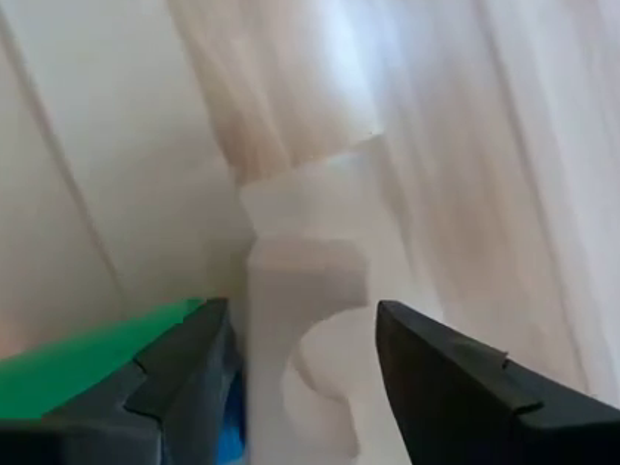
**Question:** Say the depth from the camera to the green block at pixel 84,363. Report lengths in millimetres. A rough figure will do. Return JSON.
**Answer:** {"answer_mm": 119}

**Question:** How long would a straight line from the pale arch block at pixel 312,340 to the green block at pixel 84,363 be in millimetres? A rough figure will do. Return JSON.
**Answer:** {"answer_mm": 60}

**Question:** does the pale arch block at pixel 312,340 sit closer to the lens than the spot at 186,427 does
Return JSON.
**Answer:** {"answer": false}

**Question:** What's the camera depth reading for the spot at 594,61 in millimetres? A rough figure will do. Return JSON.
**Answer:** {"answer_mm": 136}

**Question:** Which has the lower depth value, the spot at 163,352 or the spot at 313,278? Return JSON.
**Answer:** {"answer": "spot at 163,352"}

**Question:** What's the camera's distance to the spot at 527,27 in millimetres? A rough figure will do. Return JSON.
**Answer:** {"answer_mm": 133}

